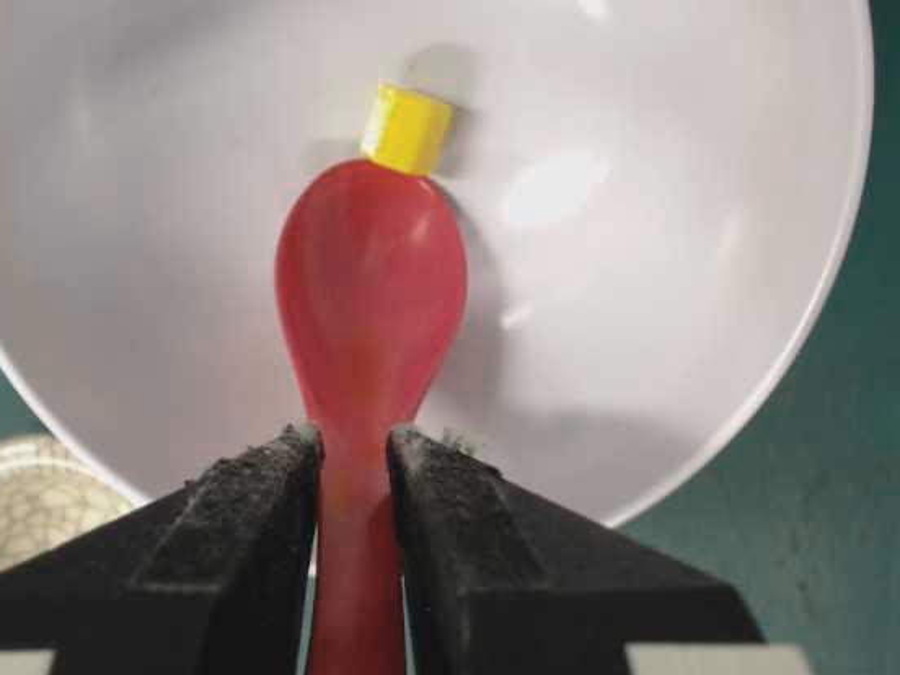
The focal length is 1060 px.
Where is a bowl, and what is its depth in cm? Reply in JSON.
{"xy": [672, 326], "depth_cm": 19.3}
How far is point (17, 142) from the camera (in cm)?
18.5
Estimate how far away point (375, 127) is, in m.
0.204
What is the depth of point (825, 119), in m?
0.168
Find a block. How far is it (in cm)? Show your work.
Position in the image: (406, 129)
Opposite edges: (395, 172), (421, 93)
Span in the image = √((421 - 395)² + (172 - 93)²) = 83 px
Real span ≈ 1.5 cm
Depth = focal length · real span / span in the image = 1060 · 1.5 / 83 = 19.2 cm
